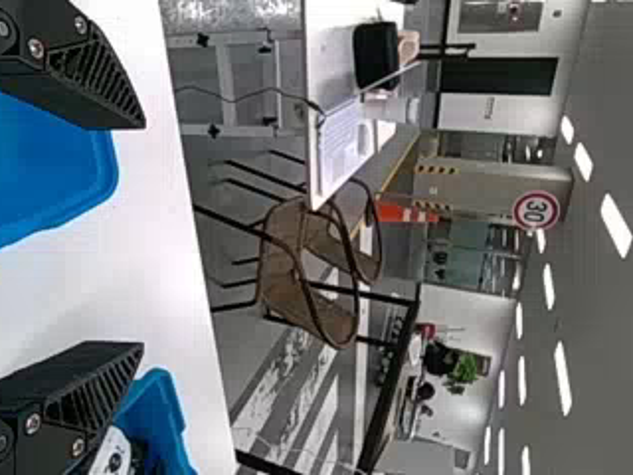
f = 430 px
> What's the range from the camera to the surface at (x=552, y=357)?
22.3 feet
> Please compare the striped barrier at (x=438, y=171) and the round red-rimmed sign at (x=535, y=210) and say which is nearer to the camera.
the round red-rimmed sign
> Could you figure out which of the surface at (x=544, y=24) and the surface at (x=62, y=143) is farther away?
the surface at (x=544, y=24)
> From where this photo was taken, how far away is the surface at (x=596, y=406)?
15.9 feet
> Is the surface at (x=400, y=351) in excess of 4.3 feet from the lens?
yes
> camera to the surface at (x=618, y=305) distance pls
15.3 feet
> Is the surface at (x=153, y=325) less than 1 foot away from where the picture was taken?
no
